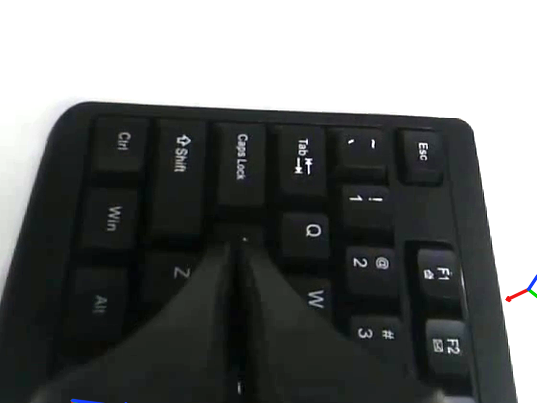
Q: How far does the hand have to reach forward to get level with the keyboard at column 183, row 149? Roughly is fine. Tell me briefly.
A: Around 39 millimetres to go.
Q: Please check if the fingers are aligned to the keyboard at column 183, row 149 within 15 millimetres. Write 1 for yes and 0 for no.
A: 0
